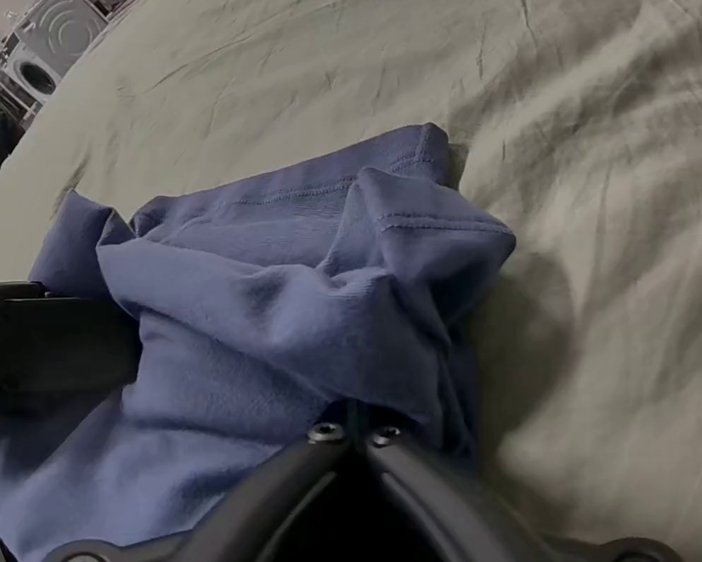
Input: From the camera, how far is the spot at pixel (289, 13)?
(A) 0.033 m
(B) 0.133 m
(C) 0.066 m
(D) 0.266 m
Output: D
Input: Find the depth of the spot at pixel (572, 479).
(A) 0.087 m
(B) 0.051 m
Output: A
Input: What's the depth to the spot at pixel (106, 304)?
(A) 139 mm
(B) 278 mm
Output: A
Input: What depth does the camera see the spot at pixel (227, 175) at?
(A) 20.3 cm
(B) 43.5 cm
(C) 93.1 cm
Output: A
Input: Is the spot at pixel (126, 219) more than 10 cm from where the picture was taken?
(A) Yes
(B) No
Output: A
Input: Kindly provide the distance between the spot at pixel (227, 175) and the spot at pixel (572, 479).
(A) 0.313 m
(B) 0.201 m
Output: B
